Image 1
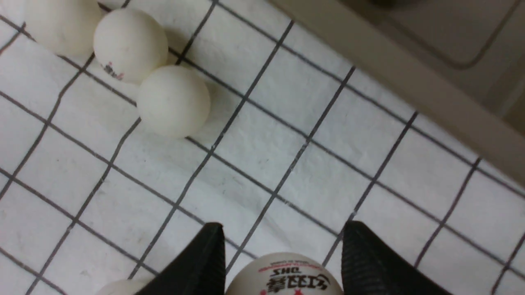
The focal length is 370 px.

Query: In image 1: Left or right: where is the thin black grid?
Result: Left
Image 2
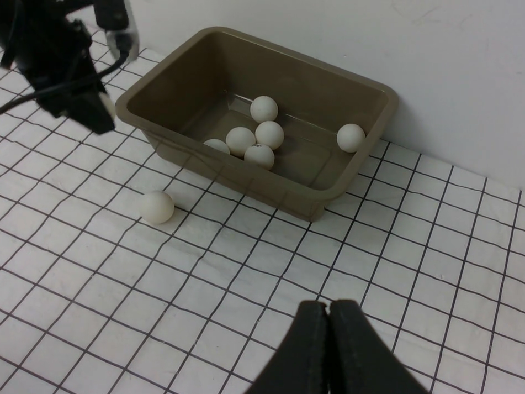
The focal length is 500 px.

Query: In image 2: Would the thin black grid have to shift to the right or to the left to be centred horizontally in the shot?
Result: Left
